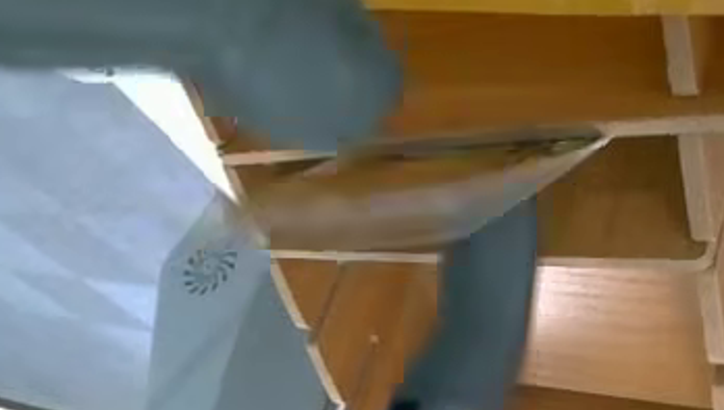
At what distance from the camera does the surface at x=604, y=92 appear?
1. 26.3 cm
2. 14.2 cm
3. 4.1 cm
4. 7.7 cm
2. 14.2 cm
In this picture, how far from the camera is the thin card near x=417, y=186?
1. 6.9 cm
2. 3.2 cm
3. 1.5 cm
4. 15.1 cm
4. 15.1 cm
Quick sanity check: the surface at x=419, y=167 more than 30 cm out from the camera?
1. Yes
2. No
2. No
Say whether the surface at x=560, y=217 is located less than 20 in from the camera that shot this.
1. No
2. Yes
2. Yes
